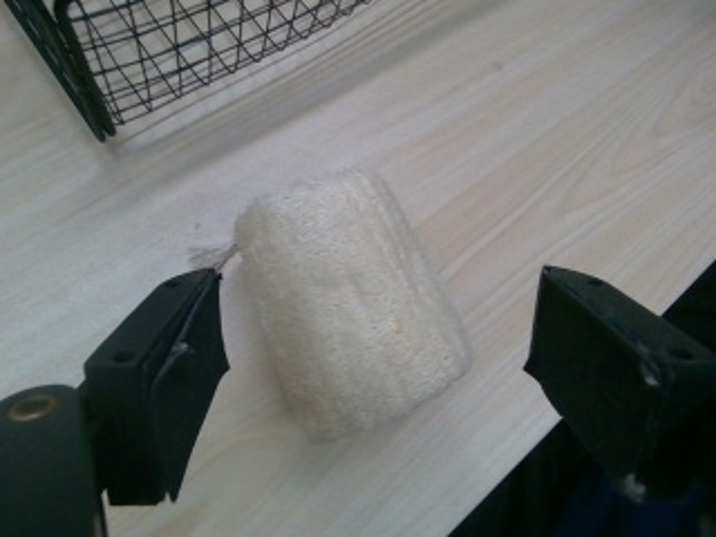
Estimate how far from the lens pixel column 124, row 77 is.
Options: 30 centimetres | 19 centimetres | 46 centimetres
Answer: 19 centimetres
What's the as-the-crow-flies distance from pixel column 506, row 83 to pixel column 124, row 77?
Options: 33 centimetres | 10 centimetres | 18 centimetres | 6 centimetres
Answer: 18 centimetres
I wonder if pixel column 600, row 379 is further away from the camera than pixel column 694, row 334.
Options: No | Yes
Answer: No
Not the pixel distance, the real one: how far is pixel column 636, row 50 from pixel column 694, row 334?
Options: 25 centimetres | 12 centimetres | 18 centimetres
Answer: 18 centimetres
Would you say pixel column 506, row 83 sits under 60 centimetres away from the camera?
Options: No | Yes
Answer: Yes
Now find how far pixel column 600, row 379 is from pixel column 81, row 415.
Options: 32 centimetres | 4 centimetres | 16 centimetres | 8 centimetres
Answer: 8 centimetres
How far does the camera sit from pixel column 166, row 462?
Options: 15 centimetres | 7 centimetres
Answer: 7 centimetres
